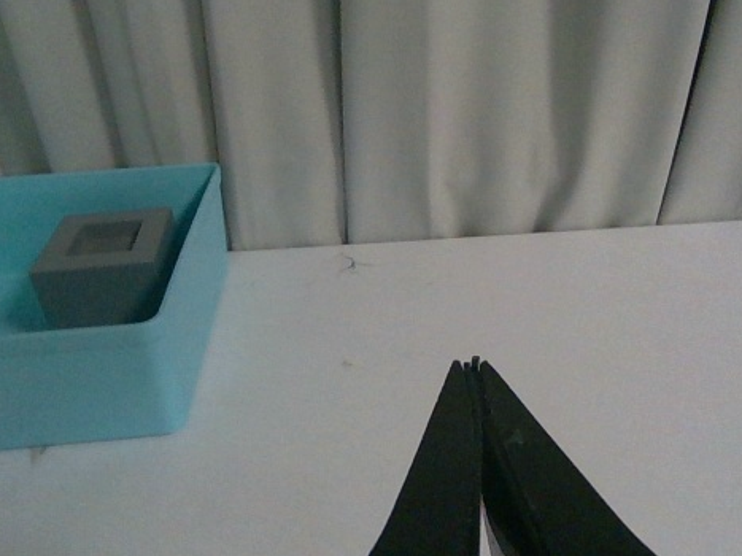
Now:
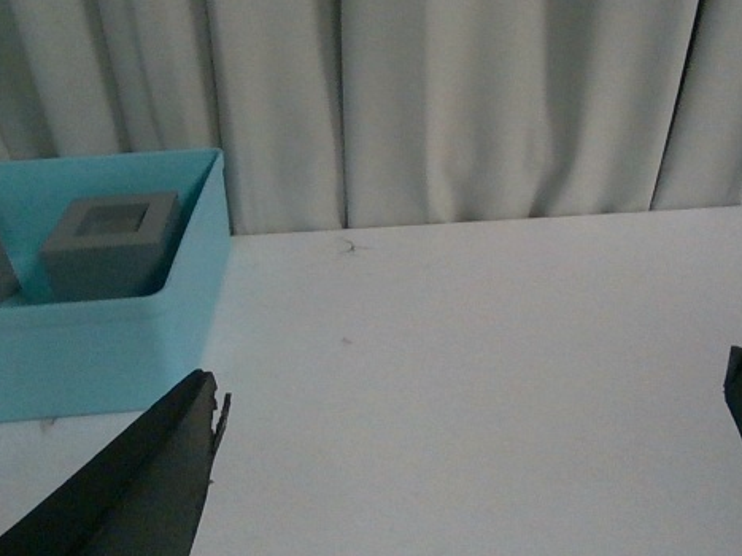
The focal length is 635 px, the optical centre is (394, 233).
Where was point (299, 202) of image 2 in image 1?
[298, 217]
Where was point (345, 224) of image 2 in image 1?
[345, 240]
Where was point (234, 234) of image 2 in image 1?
[231, 250]
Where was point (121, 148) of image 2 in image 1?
[116, 164]
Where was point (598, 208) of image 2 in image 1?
[604, 223]
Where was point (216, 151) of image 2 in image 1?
[213, 166]
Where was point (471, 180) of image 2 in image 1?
[474, 194]
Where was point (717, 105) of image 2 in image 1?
[726, 117]
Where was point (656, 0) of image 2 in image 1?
[665, 11]
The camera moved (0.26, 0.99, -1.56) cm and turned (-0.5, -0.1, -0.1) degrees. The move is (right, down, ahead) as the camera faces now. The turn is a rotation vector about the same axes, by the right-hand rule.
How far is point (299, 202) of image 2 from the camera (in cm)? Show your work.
In image 1: (298, 217)
Lens distortion: small
With the camera's turn undone = (298, 217) rotated by (0.5, 0.1, 0.1) degrees = (299, 211)
Disparity in y = 211 − 202 = 9 px, too small to triangulate
Depth ≈ 64.9 cm
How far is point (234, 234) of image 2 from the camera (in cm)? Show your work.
In image 1: (231, 250)
Lens distortion: small
With the camera's turn undone = (231, 250) rotated by (0.5, 0.1, 0.1) degrees = (232, 244)
Disparity in y = 244 − 234 = 10 px
Pixels from centre = 244 − 233 = 11 px
Depth = (focal length × move down − pixels from centre × move ahead) / disparity = (635 × 0.99 − 11 × (-1.56)) / 10 = (628.65 − (-17.16)) / 10 = 645.81 / 10 = 64.6 cm
